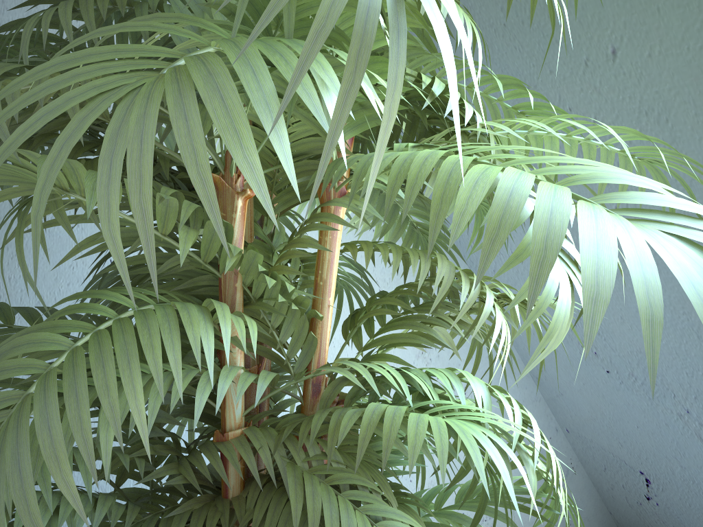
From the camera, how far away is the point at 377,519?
0.57 m

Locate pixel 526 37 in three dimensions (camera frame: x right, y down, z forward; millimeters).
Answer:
(373, -483, 1300)

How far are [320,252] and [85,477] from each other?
303 millimetres

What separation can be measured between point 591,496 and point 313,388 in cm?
213

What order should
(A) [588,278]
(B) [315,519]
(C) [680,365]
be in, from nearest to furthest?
(A) [588,278] → (B) [315,519] → (C) [680,365]

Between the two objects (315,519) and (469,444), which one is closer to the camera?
(469,444)

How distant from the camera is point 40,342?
0.44 metres

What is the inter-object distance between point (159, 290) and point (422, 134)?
396 mm

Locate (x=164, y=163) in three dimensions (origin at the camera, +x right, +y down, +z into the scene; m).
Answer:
(-0.19, -0.10, 0.60)

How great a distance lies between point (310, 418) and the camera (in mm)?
589

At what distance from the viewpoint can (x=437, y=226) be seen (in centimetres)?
35

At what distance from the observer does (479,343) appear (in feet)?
3.06

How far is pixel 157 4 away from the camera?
25.2 inches

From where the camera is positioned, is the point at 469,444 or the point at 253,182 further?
the point at 469,444

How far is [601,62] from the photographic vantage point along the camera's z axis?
47.0 inches

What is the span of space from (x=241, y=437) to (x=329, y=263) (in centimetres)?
20

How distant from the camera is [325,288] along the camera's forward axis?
648 millimetres

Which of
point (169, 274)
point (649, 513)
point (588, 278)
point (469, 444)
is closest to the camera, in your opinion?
point (588, 278)

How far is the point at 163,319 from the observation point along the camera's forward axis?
1.58ft

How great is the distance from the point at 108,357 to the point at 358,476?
27 cm

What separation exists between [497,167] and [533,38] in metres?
1.05

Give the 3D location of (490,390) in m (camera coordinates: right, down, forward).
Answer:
(0.15, 0.13, 0.64)

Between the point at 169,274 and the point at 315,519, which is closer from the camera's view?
the point at 315,519
